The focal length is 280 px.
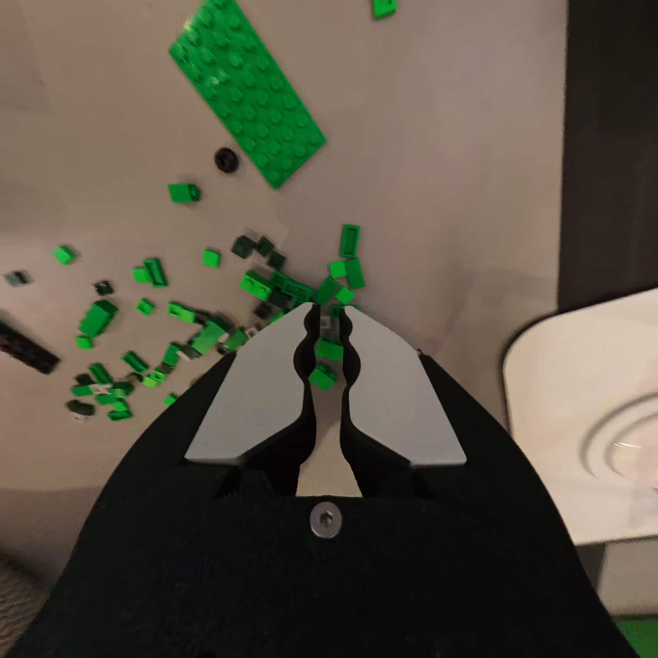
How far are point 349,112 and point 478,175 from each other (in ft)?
0.212

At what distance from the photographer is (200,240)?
148 millimetres

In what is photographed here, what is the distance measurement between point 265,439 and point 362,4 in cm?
15.8

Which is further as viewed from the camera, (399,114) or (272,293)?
(272,293)

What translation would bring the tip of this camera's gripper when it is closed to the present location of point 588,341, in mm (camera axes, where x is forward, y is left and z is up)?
(12, -146, -17)

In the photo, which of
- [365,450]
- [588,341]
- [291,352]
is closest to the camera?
[365,450]

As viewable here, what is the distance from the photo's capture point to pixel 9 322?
0.582ft

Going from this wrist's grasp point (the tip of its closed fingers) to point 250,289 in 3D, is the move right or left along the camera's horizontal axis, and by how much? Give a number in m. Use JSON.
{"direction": "left", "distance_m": 0.043}

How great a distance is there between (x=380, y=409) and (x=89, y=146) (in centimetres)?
17.7

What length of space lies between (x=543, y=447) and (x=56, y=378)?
345mm

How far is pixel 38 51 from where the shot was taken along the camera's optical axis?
117 millimetres

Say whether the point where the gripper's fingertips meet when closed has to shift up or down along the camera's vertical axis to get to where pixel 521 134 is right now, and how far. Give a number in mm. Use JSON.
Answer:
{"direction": "up", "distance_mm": 75}

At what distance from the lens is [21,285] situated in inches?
6.37

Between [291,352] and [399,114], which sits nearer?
[291,352]

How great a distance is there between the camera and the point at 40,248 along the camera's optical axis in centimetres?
15.5

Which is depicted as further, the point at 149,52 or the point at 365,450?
the point at 149,52

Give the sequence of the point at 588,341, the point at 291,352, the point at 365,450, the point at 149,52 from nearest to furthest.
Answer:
the point at 365,450
the point at 291,352
the point at 149,52
the point at 588,341

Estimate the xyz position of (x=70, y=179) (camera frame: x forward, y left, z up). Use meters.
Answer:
(0.139, 0.130, 0.075)

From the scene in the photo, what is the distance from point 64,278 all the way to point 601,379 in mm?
324

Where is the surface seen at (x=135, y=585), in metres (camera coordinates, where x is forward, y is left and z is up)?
(0.042, 0.029, -0.039)

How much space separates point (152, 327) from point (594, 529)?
1.225 feet

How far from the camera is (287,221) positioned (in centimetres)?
14.2

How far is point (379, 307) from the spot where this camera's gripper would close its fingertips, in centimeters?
3.3

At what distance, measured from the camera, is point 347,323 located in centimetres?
11.4

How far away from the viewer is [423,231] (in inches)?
5.51

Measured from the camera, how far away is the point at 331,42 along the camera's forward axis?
111 mm

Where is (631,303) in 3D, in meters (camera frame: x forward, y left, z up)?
(0.145, -0.159, 0.013)
